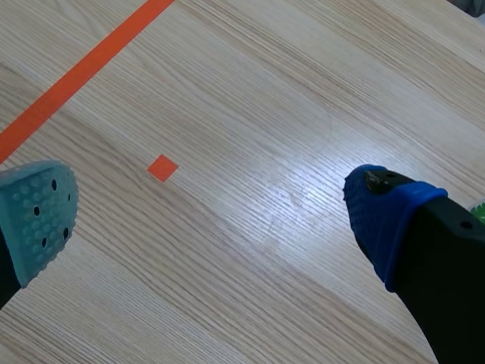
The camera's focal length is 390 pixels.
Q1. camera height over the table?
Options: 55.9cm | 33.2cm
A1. 33.2cm

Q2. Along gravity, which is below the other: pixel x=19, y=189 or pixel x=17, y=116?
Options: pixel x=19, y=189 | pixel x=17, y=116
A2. pixel x=17, y=116

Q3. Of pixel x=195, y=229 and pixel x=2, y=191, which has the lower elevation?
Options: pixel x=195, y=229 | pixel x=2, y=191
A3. pixel x=195, y=229

